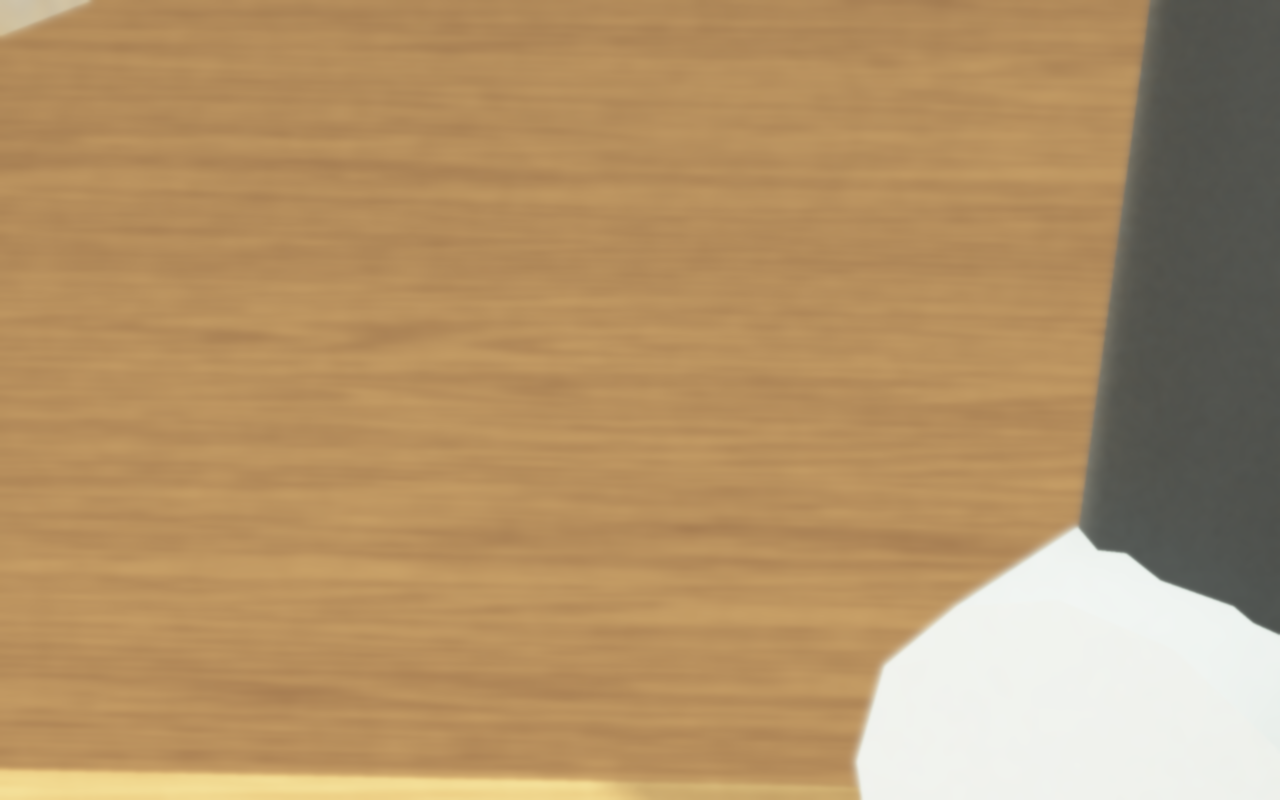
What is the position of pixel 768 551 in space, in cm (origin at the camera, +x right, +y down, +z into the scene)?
(7.1, 8.4, 217.8)

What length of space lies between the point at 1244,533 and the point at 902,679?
54 millimetres

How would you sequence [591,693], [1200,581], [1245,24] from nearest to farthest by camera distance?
[1245,24] < [1200,581] < [591,693]

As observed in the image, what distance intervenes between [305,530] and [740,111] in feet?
2.052

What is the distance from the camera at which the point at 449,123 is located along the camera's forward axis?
268.1cm

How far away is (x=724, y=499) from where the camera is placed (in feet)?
7.313

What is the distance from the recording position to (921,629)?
210.6 centimetres

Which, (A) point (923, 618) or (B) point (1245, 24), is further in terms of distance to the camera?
(A) point (923, 618)

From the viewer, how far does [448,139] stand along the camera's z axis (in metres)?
2.658

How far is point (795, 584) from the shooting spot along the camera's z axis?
2147 millimetres

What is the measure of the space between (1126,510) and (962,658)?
0.094ft

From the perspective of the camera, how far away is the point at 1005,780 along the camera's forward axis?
0.505m

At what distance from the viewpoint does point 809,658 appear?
2.081 metres

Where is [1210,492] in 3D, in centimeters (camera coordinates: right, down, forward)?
(7.0, 1.1, 48.1)

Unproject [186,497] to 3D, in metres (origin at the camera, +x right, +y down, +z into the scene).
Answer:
(-0.257, 0.055, 2.230)

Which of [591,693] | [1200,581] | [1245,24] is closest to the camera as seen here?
[1245,24]

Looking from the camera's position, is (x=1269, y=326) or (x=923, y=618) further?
(x=923, y=618)

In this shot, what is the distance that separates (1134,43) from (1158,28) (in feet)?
7.745

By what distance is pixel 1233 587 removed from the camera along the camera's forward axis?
485mm

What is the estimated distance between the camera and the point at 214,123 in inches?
105.51

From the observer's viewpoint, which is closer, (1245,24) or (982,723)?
(1245,24)

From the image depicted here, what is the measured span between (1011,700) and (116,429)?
1.836 m
